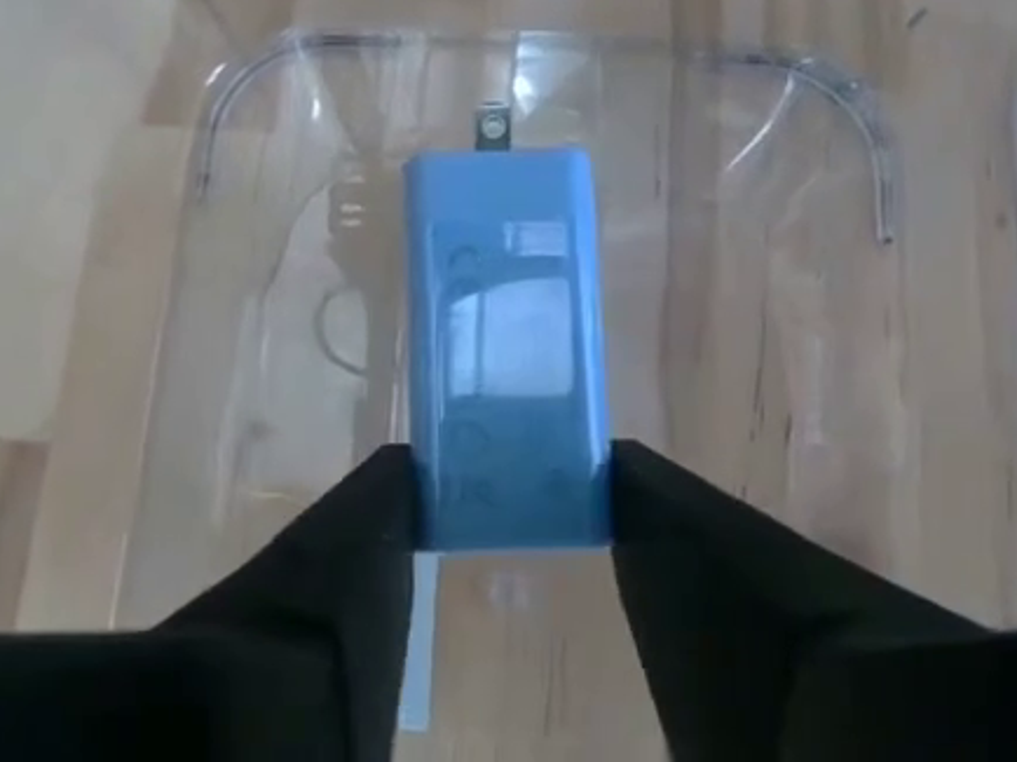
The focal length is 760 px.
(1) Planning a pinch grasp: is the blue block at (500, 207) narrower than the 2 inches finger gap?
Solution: Yes
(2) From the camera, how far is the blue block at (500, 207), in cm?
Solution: 10.4 centimetres
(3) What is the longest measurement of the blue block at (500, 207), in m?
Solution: 0.053 metres
